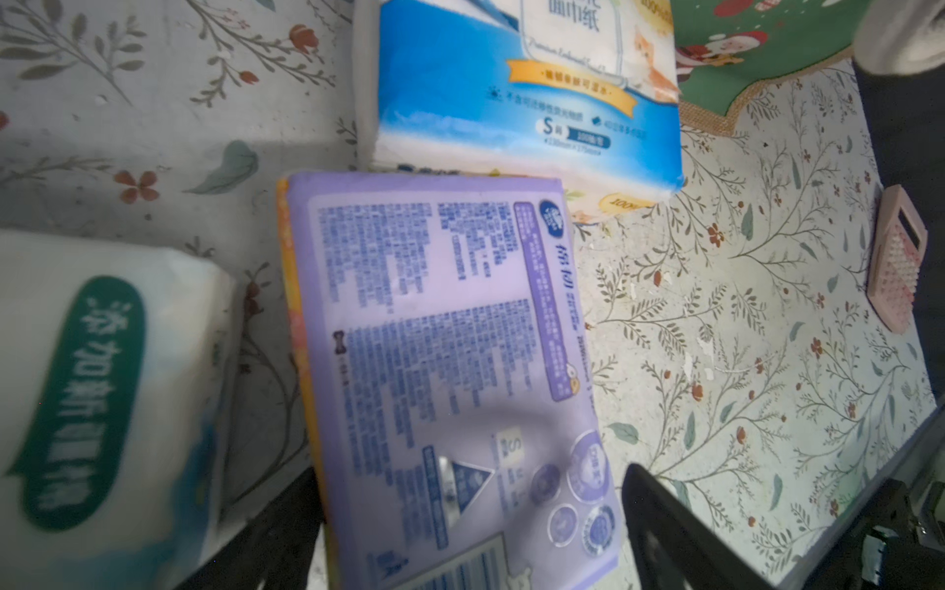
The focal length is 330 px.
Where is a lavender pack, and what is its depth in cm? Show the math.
Location: (439, 327)
Edges: (308, 403), (586, 357)
Span in the image = sqrt((586 - 308)**2 + (403 - 357)**2) = 282 px
True span ~ 8.6 cm
Depth = focal length * true span / span in the image = 330 * 8.6 / 282 = 10.1 cm
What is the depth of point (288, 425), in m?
0.13
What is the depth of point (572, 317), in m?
0.11
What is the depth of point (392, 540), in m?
0.08
